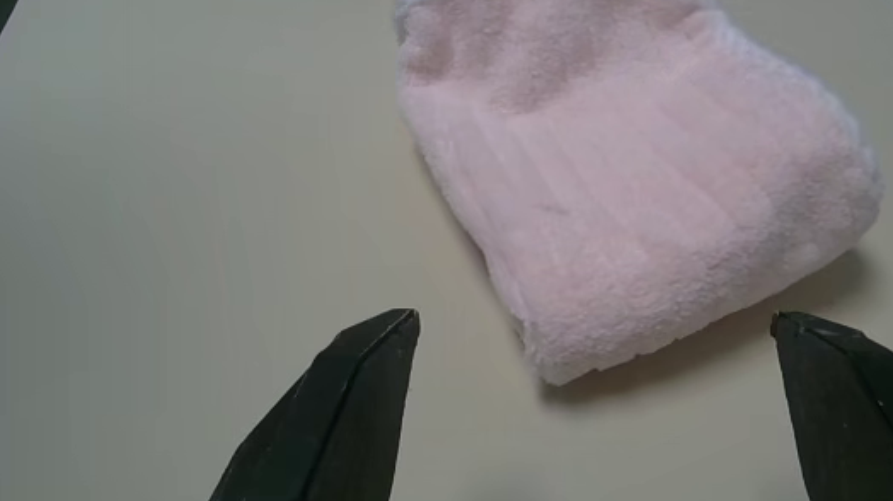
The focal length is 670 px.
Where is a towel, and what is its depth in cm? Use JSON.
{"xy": [646, 174], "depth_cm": 21.0}
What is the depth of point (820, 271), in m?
0.238
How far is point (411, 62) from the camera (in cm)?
24.5
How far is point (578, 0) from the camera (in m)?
0.244
